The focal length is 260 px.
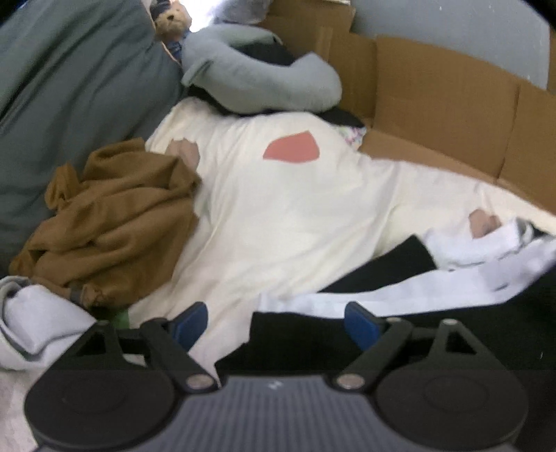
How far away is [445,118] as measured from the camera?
1.221 ft

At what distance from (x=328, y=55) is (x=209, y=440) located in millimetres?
577

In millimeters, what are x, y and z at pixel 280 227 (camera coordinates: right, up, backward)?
(8, 19, -258)

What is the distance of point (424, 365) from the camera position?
59mm

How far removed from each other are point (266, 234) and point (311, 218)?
2.03 inches

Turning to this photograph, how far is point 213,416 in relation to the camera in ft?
0.153

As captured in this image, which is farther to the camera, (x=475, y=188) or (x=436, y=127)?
(x=436, y=127)

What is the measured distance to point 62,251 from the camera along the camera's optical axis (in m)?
0.172

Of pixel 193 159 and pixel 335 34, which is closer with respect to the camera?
pixel 193 159

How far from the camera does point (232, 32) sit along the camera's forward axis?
1.152 feet

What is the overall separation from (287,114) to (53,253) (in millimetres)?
344

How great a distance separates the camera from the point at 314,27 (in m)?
0.371

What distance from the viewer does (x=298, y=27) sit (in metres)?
0.382

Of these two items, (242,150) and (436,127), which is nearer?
(242,150)

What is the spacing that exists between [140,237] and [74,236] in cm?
6.2

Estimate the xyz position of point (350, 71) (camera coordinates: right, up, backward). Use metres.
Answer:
(0.159, 0.360, -0.418)

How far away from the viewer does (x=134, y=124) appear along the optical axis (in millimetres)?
307

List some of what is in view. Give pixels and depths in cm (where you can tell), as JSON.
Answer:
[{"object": "grey neck pillow", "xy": [257, 80], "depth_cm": 30.9}, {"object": "white collar", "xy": [476, 243], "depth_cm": 21.7}, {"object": "crumpled brown garment", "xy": [114, 223], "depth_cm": 19.1}, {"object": "cream sheet", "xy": [295, 215], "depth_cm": 26.6}, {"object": "pale grey garment", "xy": [34, 313]}]
